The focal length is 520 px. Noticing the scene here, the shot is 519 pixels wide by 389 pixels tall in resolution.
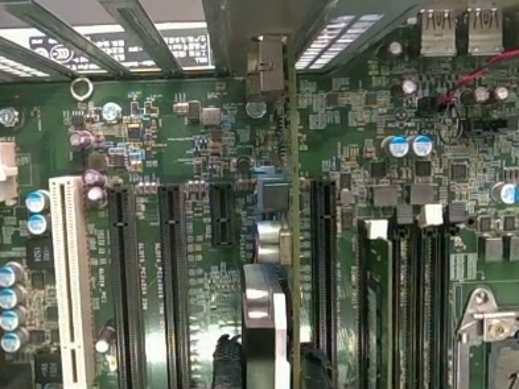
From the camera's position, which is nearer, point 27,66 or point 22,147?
point 27,66

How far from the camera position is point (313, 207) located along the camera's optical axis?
21.4cm

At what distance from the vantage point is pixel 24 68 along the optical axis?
0.577ft

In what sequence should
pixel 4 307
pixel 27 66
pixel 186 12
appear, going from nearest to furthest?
pixel 186 12
pixel 27 66
pixel 4 307

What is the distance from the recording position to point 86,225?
0.209 m

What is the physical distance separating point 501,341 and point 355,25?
0.533 feet

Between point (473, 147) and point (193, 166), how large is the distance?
0.378ft

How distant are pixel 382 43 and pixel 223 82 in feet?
0.210

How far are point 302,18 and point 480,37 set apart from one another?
0.106 meters

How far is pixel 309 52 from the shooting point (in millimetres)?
163

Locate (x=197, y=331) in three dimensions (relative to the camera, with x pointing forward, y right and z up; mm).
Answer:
(216, -26, -57)

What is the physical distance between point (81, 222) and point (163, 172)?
0.038m

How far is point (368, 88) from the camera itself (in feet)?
0.698

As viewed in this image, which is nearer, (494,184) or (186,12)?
(186,12)

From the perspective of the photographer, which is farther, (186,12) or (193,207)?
(193,207)

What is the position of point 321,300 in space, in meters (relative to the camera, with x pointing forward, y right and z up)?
(0.217, 0.026, -0.044)

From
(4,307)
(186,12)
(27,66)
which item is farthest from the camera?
(4,307)

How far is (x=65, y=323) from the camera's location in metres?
0.201

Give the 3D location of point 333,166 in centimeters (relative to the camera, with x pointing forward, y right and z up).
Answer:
(21.4, 3.0, 1.1)

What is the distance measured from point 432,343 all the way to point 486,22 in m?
0.130

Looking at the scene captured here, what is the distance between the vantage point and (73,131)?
20.7 centimetres

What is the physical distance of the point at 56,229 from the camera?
19.8 centimetres

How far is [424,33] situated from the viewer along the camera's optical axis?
19.6cm
